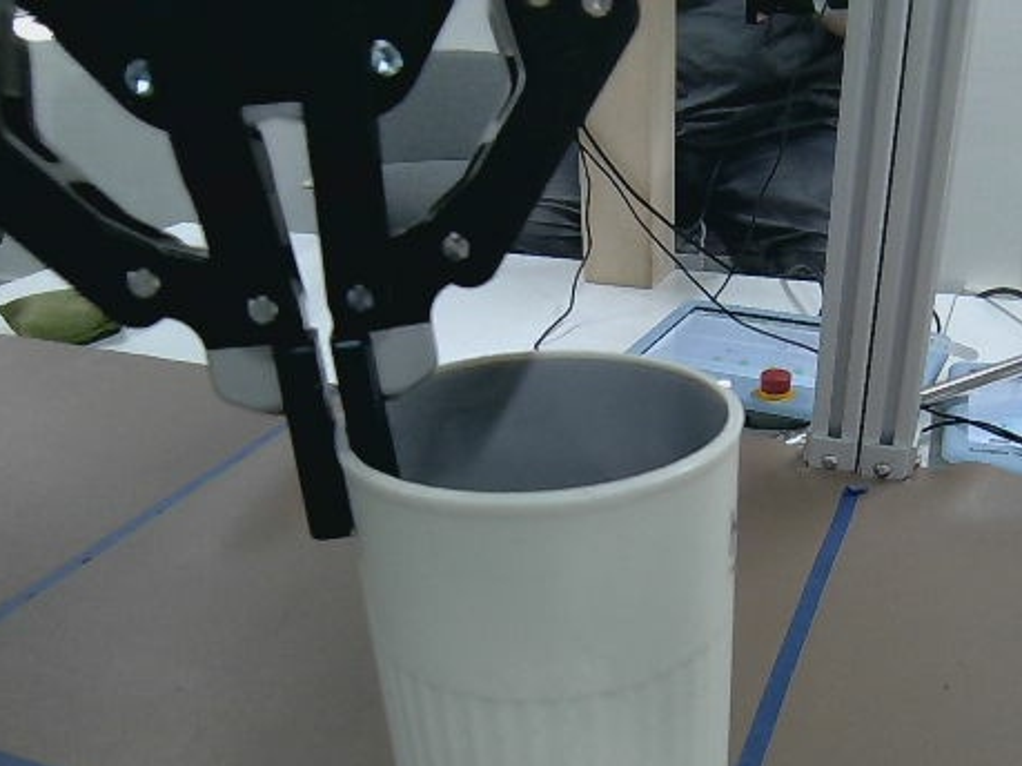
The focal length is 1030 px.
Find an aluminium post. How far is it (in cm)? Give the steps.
Pixel: (880, 223)
Opposite edges: (832, 229), (943, 243)
Span in pixels = √((943 − 832)² + (243 − 229)²) = 112 px
Physical span ≈ 6.1 cm
Depth = focal length × physical span / span in pixels = 1030 × 6.1 / 112 = 56.1 cm
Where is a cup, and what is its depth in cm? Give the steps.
Pixel: (557, 671)
Opposite edges: (367, 618), (730, 634)
Span in pixels = √((730 − 367)² + (634 − 618)²) = 363 px
Physical span ≈ 7.9 cm
Depth = focal length × physical span / span in pixels = 1030 × 7.9 / 363 = 22.4 cm
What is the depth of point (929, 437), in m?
0.896
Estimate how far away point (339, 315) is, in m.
0.208
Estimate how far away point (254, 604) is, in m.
0.543
